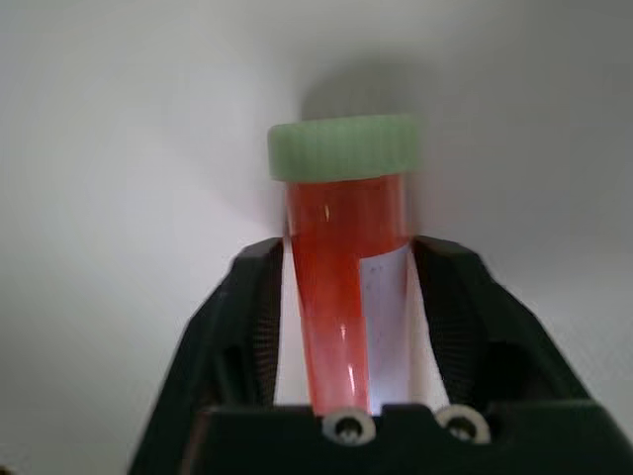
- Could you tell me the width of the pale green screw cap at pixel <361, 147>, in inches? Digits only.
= 0.5
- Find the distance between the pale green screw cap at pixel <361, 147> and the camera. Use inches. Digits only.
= 3.4
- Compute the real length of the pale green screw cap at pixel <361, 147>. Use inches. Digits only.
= 1.4
